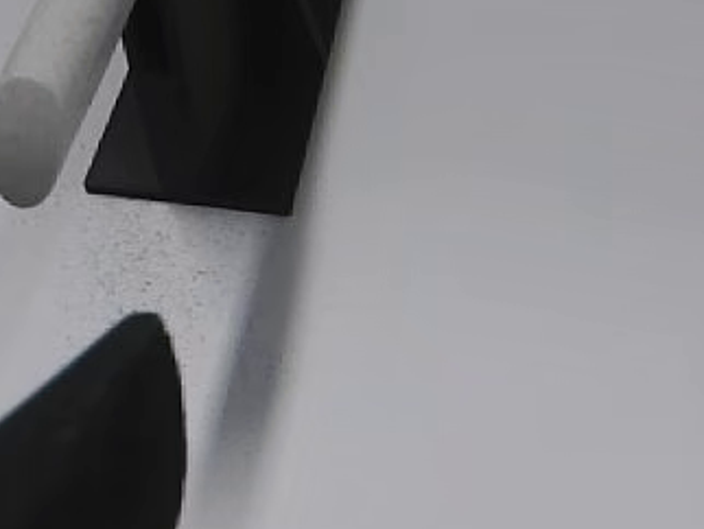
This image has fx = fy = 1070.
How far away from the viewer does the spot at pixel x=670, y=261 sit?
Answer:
about 15.8 inches
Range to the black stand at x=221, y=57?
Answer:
about 15.7 inches
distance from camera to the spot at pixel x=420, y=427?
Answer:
about 14.5 inches
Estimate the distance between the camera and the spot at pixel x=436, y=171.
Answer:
about 16.7 inches
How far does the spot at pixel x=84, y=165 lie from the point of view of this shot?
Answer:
about 17.0 inches
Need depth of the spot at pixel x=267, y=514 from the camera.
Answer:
about 14.0 inches
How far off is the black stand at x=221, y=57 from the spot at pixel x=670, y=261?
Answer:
about 7.3 inches
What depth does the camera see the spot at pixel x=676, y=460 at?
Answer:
about 14.1 inches
